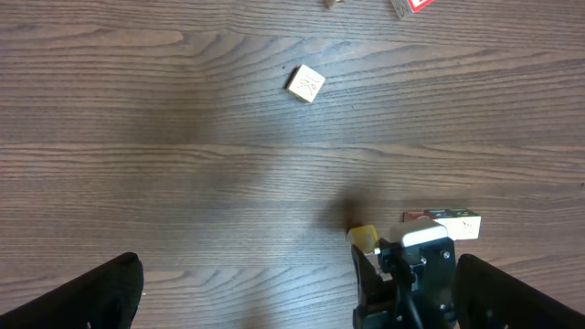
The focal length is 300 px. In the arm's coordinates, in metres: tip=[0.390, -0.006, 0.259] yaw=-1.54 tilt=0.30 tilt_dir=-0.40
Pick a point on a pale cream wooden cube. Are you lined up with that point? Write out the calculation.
Pale cream wooden cube: at (307, 80)
Spot straight below the gripper: (264, 152)
Offset right in the image ≈ 0.045 m
Offset up in the image ≈ 0.082 m
Image right, in the arm's axes = (cos(yaw), sin(yaw)) = (cos(-1.54), sin(-1.54)) = (0.031, -1.000)
Image up, in the arm's axes = (-sin(yaw), cos(yaw)) = (1.000, 0.031)
Move = offset right × image right + offset up × image up = 0.045 × (0.031, -1.000) + 0.082 × (1.000, 0.031) = (0.083, -0.042) m
New position = tip + move = (0.390, -0.006) + (0.083, -0.042) = (0.473, -0.048) m
Distance to move = √(0.083² + (-0.042)²) = 0.093 m
Lined up (within 0.02 m)? 0.093 ≥ 0.02, so no
